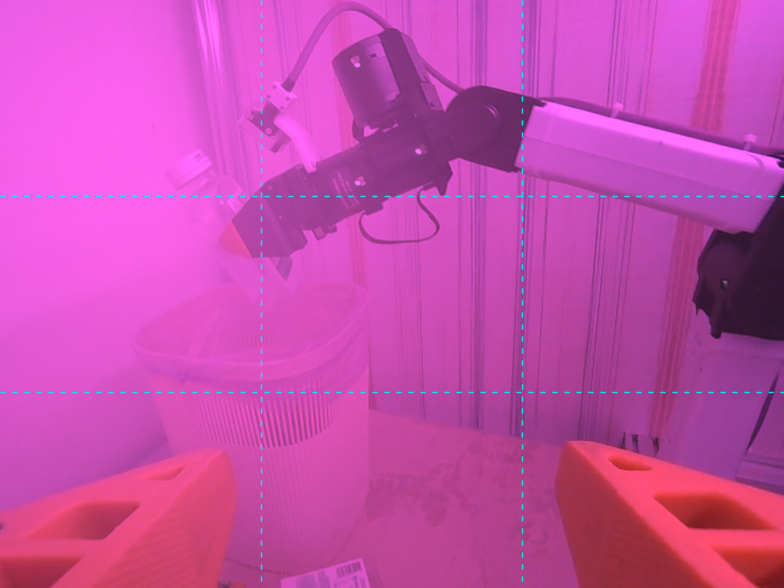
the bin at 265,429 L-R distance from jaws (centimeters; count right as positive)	-12.8
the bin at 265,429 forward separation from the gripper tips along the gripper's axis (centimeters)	30.6
